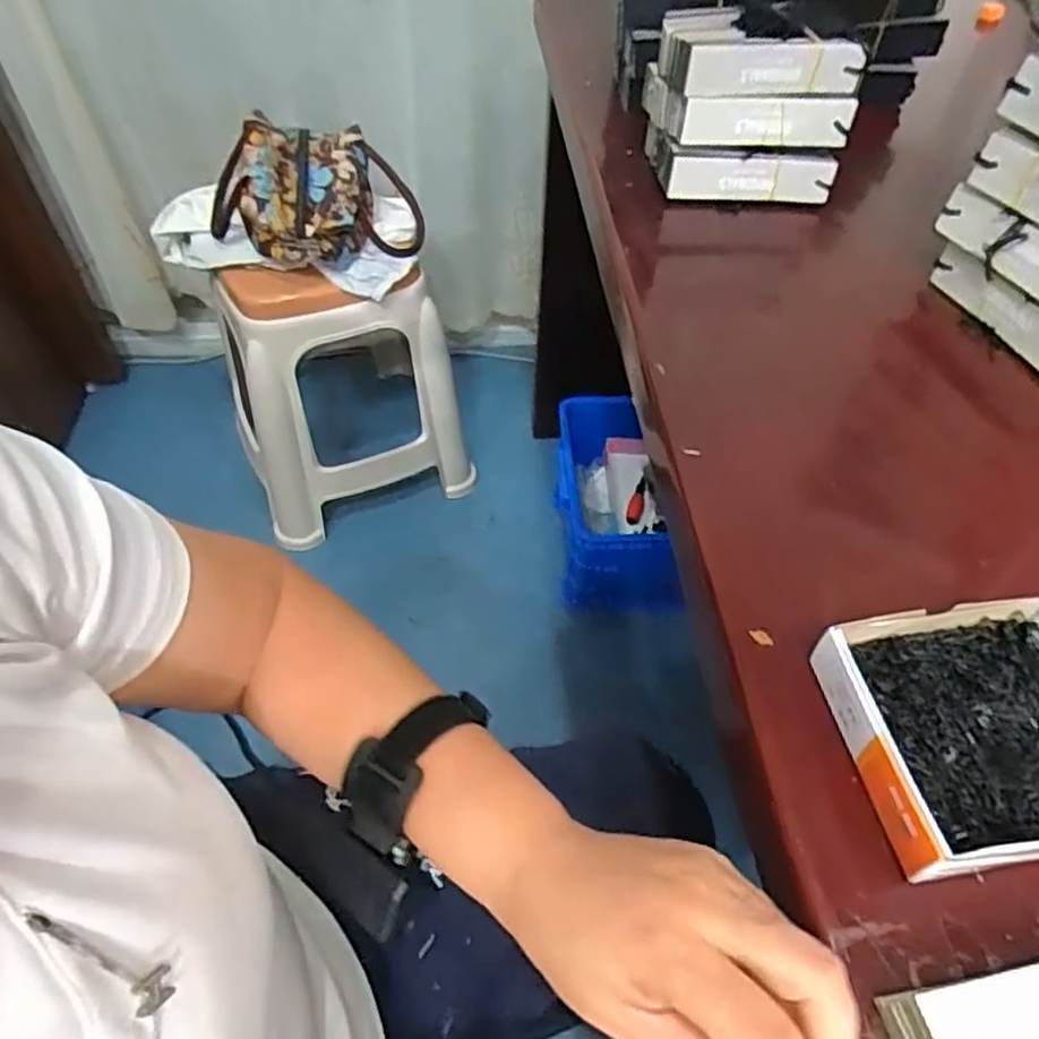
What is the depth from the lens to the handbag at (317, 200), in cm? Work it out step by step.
Edges: (210, 217), (424, 219)
Actual size across the line of sight: about 29.1 cm
Size in the image = sqrt((424 - 210)^2 + (219 - 217)^2) = 214 px
Focal length: about 740 px
Distance = focal length * actual size / size in the image = 740 * 29.1 / 214 = 100.6 cm
